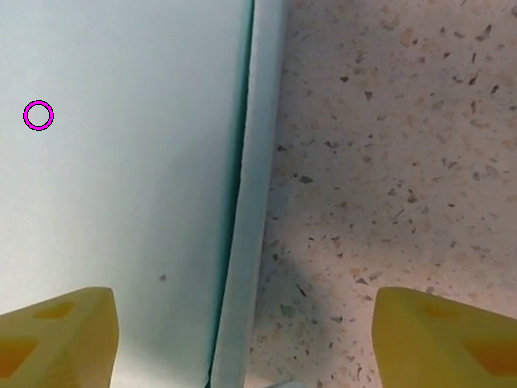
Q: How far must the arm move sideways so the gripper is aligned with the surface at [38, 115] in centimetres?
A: left 4.7 centimetres
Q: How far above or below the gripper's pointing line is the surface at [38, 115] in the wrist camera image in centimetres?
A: up 2.7 centimetres
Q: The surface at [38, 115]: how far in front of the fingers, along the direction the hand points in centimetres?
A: roughly 3.2 centimetres
